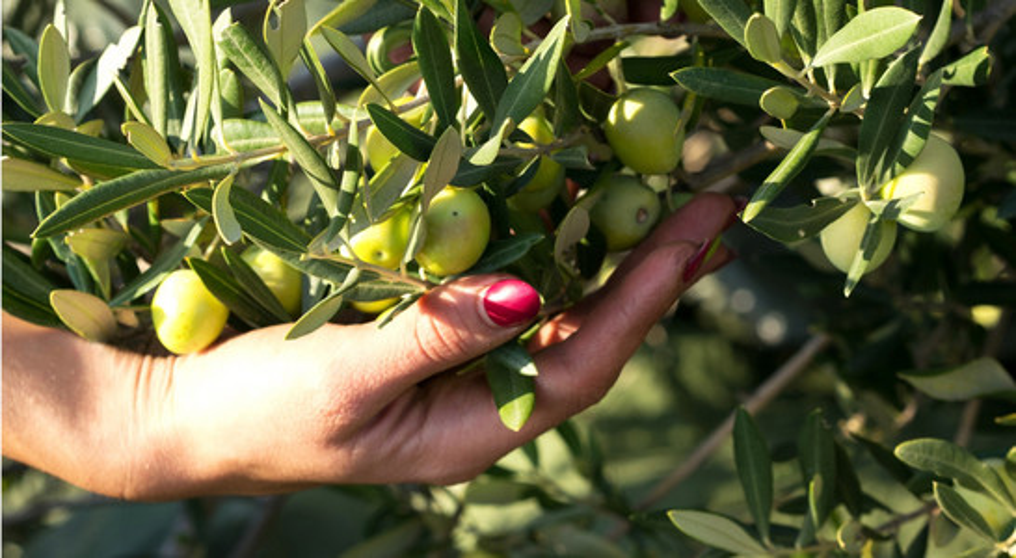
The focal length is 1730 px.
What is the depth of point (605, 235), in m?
0.515
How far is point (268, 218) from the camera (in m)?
0.449
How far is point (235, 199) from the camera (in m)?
0.446
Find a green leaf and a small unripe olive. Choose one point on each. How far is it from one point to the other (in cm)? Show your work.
Green leaf: pixel (121, 196), depth ≈ 44.9 cm
Small unripe olive: pixel (929, 186), depth ≈ 43.6 cm
Gap across the image ≈ 20.7 cm
Depth gap = 44.9 − 43.6 = 1.3 cm
Straight-line distance = √(gap across the image² + depth gap²) = √(20.7² + 1.3²) = 20.7 cm
